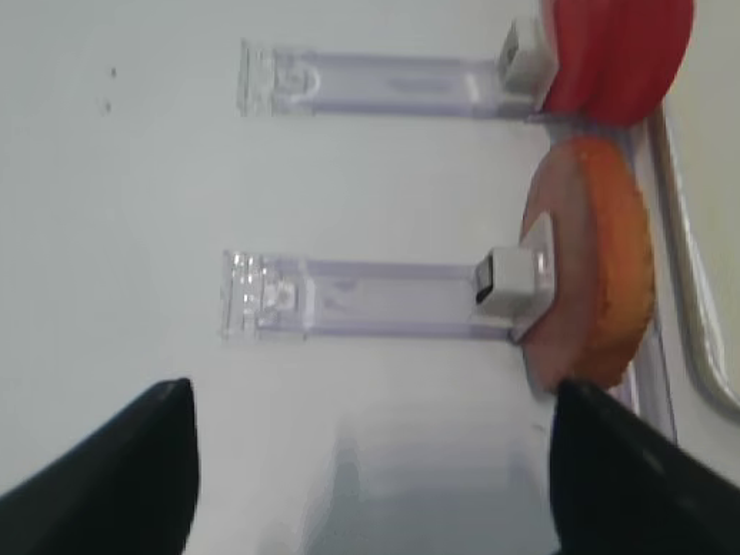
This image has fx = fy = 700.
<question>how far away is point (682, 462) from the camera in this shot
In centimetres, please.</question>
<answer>Approximately 9.0 cm</answer>
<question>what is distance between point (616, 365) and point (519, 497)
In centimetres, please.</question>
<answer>Approximately 8.3 cm</answer>
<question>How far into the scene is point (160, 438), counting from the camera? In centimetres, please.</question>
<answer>Approximately 10.4 cm</answer>
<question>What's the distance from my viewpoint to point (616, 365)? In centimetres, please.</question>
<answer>Approximately 22.7 cm</answer>
